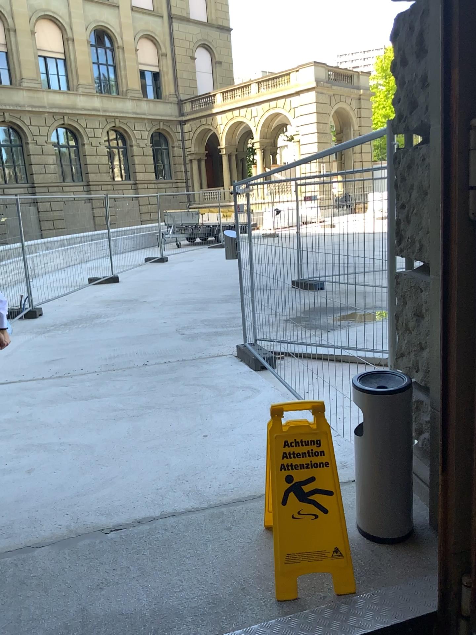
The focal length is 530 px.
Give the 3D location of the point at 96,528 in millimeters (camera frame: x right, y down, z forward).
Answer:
(-605, 938, 2273)

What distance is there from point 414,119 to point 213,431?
87.7 inches

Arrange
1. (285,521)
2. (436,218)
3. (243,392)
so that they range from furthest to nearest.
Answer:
1. (243,392)
2. (285,521)
3. (436,218)

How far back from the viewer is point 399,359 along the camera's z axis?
8.08 feet

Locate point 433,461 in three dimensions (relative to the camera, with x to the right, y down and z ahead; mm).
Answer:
(593, 454, 1587)

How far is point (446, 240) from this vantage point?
1.40 meters

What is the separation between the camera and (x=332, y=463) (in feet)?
6.17

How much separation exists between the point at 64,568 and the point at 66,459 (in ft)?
3.79

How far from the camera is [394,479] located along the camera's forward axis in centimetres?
199

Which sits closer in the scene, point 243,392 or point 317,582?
point 317,582

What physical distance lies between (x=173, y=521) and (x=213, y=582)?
453 millimetres

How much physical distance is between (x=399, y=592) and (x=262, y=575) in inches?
18.5

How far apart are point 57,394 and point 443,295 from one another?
4.05 metres

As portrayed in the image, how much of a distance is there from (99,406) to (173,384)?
76 centimetres

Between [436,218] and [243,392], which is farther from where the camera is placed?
[243,392]

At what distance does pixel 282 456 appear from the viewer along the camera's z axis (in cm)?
188

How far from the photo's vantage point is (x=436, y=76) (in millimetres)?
1400

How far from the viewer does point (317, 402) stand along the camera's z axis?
1914 millimetres

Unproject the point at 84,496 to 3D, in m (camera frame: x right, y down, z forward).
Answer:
(-0.75, 0.91, 2.59)

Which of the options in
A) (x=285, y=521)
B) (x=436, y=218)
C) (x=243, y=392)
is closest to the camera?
(x=436, y=218)

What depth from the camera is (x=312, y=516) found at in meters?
1.85

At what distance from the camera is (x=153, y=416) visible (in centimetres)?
382
